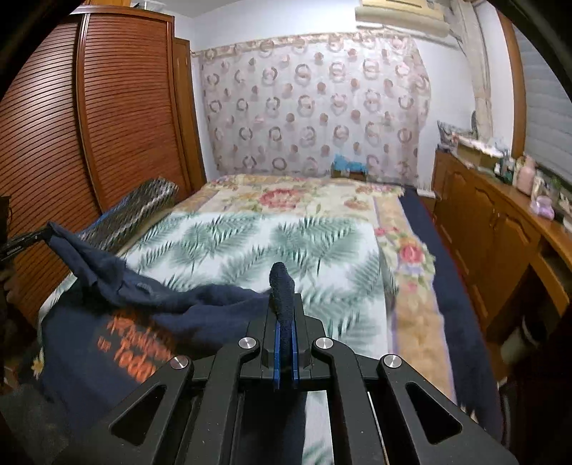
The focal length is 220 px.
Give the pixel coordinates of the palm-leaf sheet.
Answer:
(250, 246)

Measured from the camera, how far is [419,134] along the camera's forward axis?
60.95 inches

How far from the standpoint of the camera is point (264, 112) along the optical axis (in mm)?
1789

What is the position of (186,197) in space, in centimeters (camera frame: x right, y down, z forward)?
(-67.1, -30.9, 134.5)

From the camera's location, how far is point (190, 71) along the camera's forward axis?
62.51 inches

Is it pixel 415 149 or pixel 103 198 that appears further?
pixel 415 149

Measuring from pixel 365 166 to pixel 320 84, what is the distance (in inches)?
33.32

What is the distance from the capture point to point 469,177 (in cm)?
106.2

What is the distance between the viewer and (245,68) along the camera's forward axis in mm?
1555

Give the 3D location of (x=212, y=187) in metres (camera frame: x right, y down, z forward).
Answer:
(-0.499, -0.372, 1.385)

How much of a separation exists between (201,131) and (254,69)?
861mm

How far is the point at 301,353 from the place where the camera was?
74 millimetres

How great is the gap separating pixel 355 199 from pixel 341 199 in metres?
0.07

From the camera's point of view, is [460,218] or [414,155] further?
[414,155]

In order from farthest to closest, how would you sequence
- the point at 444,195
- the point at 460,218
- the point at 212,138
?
the point at 212,138 > the point at 444,195 > the point at 460,218

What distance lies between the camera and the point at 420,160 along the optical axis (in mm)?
1668

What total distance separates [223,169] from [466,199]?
2.24 meters

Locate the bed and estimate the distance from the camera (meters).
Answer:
(410, 322), 0.500 meters

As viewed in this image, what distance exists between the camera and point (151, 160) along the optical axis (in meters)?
0.99
